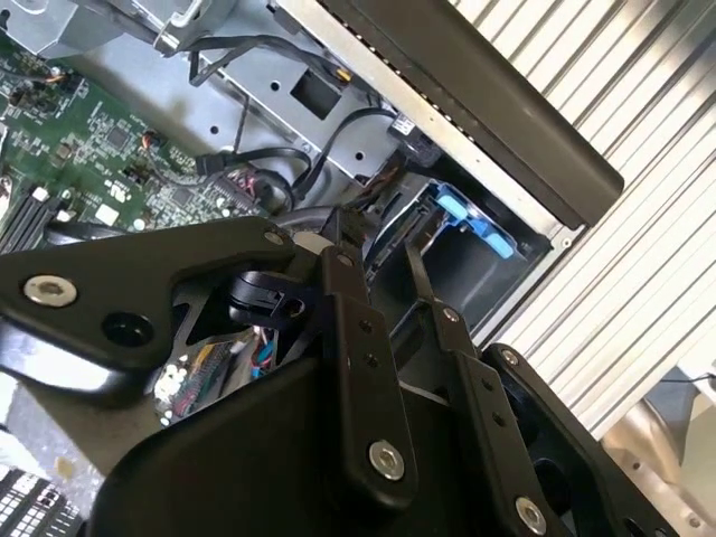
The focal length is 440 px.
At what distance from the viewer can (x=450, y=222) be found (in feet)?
0.79

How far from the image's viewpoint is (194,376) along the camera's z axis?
29.2 centimetres

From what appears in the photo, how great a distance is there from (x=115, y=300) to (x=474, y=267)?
0.774 ft

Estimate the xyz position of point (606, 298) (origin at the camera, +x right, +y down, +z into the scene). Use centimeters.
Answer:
(23.7, 2.9, 41.7)

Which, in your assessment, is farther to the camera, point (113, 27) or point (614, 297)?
point (614, 297)

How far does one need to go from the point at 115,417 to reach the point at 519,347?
410mm

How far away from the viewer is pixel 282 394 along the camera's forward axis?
75mm

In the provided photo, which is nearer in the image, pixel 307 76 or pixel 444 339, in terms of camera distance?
pixel 444 339

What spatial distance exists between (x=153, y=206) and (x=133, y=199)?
0.01 metres

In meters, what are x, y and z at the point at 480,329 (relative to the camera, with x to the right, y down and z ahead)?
(0.064, 0.032, 0.227)

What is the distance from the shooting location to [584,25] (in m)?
0.34

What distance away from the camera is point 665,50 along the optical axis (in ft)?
1.16

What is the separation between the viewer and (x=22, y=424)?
0.200ft

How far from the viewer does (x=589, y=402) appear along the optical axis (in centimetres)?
44.8

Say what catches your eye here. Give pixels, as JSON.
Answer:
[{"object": "blue carrier", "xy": [470, 217]}]

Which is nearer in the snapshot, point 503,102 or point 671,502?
point 503,102

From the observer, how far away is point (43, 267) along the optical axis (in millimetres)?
67

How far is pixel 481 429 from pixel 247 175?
11.24 inches
